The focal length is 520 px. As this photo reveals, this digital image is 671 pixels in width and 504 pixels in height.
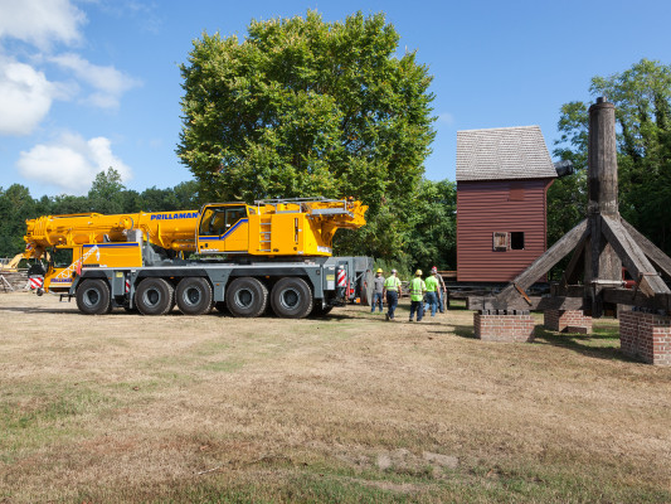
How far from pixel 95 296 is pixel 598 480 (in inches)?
635

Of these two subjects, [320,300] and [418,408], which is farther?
[320,300]

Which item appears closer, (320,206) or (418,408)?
(418,408)

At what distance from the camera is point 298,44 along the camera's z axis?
73.2 ft

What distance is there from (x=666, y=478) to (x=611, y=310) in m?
6.96

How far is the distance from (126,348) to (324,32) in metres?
19.0

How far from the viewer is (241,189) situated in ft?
73.3

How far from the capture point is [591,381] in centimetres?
671

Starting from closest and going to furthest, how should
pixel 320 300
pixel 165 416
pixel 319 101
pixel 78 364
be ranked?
pixel 165 416 → pixel 78 364 → pixel 320 300 → pixel 319 101

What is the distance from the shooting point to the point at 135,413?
516cm

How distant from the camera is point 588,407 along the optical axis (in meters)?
5.44

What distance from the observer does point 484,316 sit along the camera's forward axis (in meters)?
10.2

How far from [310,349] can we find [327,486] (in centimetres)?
580

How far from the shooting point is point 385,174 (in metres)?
22.5

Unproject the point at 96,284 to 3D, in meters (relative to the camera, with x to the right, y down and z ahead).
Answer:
(-7.55, 1.01, 16.45)

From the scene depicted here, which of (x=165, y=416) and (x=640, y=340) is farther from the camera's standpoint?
(x=640, y=340)

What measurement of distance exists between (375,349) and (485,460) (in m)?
5.30

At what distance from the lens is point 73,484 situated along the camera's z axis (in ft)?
11.4

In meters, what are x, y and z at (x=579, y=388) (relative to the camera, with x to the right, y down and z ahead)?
(2.99, 1.67, 6.28)

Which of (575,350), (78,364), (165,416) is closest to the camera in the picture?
(165,416)

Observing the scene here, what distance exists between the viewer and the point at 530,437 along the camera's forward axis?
4431 millimetres

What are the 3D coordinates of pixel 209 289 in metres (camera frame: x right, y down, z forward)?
(-3.70, 1.09, 15.26)

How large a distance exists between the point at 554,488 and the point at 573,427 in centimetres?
153
